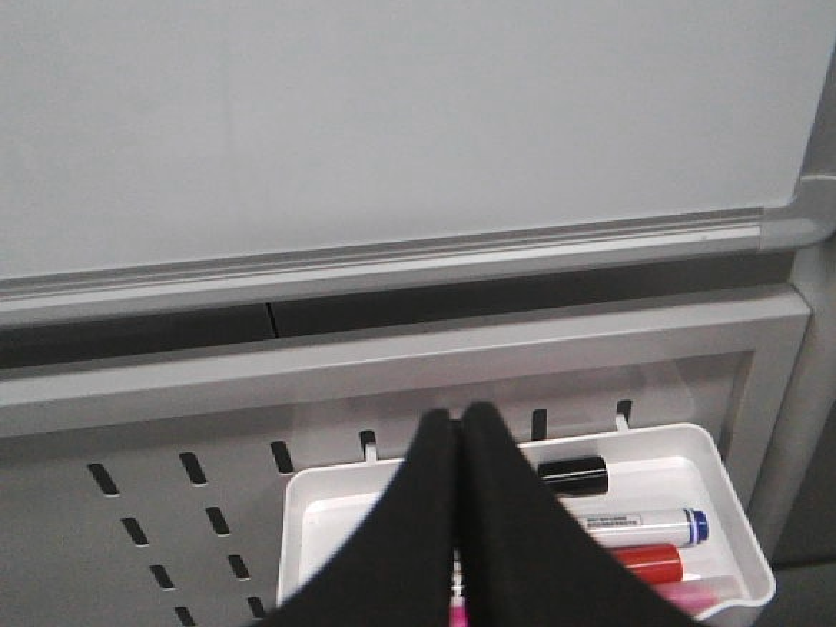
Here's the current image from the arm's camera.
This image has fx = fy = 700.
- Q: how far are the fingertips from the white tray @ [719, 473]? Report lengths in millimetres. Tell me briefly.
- Looks like 238 mm.
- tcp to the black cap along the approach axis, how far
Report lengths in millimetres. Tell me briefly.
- The black cap is 177 mm ahead.
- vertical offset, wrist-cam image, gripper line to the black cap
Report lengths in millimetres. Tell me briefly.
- Around 138 mm down, I think.
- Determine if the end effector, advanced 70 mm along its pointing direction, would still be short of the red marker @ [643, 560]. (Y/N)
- Y
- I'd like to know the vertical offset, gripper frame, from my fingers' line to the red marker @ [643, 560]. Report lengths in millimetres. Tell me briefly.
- 147 mm down in the tool frame.
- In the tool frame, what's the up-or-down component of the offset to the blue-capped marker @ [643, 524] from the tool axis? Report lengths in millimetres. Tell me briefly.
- Should be 142 mm down.
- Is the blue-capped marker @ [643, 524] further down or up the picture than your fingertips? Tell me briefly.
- The blue-capped marker @ [643, 524] is further down in the picture.
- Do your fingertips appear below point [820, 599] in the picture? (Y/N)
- N.
